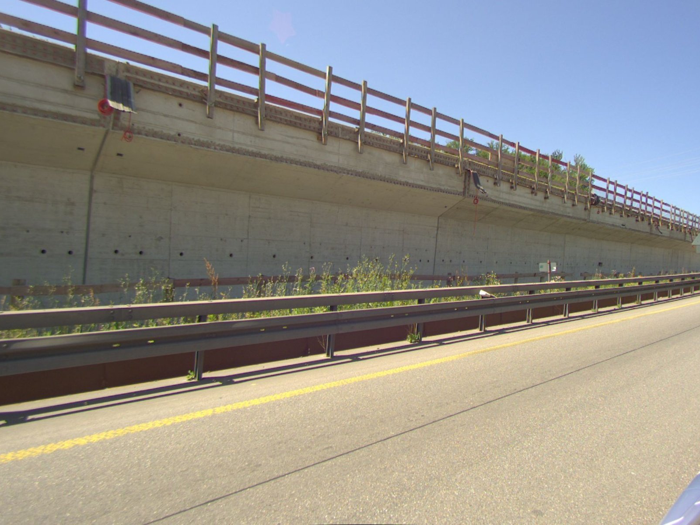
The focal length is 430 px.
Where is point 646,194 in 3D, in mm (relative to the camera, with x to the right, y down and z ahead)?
(17215, -3825, 24582)

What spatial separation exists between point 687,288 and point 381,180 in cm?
1673

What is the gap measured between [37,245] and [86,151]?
5.90ft

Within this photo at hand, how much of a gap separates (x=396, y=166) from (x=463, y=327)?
4.58 metres

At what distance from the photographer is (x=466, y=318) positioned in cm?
997

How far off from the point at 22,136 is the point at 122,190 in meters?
1.77

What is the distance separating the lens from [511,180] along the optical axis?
604 inches

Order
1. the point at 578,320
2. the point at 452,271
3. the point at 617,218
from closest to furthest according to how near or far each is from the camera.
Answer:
1. the point at 578,320
2. the point at 452,271
3. the point at 617,218

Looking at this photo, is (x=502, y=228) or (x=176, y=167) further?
(x=502, y=228)

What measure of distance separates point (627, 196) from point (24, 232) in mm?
25653

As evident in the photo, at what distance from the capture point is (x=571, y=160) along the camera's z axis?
1802cm

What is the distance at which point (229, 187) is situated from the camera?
390 inches

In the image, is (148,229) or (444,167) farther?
(444,167)

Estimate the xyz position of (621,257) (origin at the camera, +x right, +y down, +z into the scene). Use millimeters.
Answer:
(16505, -314, 25892)

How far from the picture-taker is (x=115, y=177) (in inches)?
334

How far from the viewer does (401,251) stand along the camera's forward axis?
13.5 m

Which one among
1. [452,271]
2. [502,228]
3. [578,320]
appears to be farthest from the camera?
[502,228]

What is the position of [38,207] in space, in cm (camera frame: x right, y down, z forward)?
(-545, -94, 778)

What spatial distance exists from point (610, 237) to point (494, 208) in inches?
530

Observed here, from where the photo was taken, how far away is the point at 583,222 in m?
20.3

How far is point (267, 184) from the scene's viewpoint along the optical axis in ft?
33.5

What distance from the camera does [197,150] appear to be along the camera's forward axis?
8519 millimetres

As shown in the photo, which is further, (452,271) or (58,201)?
(452,271)
